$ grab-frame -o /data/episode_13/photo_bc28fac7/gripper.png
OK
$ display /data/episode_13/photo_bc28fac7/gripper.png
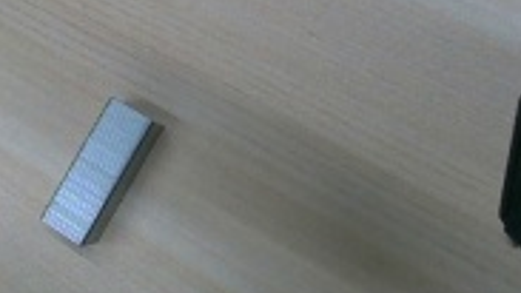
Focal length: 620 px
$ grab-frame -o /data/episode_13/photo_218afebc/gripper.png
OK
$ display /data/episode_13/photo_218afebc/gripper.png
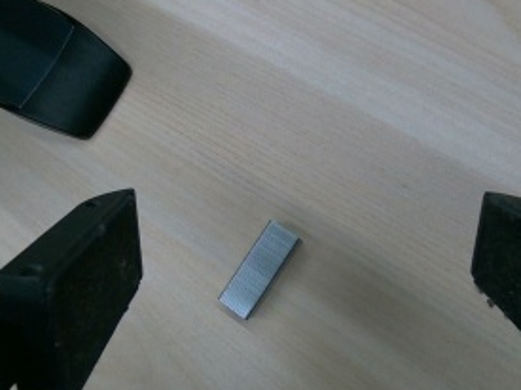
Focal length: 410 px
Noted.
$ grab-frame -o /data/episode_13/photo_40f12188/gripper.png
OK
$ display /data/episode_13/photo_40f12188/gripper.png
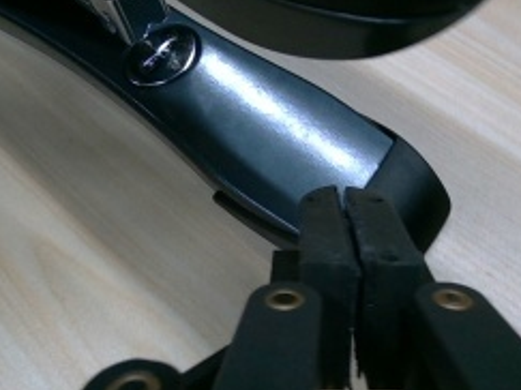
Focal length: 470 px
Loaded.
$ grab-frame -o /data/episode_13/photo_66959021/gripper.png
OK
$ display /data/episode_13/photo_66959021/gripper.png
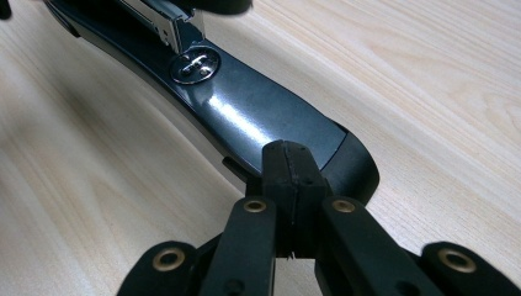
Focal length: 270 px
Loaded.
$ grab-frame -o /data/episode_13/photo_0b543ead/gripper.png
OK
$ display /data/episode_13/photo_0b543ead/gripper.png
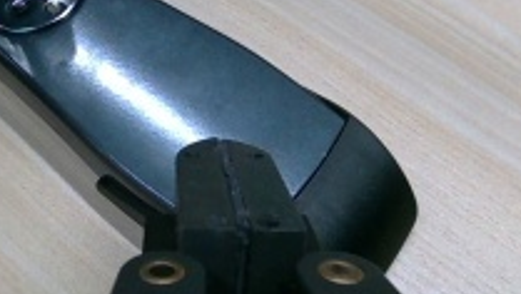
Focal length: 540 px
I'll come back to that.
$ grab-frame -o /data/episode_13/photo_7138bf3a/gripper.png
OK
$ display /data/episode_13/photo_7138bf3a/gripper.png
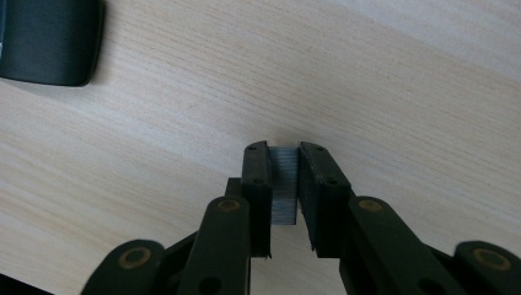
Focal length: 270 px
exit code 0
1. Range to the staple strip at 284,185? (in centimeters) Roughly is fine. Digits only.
10
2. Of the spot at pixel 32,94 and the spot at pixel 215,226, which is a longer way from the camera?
spot at pixel 32,94
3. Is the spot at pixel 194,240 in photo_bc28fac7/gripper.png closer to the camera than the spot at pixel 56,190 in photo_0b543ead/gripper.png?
No.
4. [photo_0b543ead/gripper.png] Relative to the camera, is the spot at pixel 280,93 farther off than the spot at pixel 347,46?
No.
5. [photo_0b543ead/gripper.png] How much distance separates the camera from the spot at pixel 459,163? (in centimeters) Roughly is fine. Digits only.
15
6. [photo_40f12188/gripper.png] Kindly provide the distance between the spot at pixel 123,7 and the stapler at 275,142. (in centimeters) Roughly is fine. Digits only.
6
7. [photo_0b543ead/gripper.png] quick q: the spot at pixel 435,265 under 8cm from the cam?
No.
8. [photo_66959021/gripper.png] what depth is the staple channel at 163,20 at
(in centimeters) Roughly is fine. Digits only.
11
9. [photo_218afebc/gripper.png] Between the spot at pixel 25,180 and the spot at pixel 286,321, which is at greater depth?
spot at pixel 25,180
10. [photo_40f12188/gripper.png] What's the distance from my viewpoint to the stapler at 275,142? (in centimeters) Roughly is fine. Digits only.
14
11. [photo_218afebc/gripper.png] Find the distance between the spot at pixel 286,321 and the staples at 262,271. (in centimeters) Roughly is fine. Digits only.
2
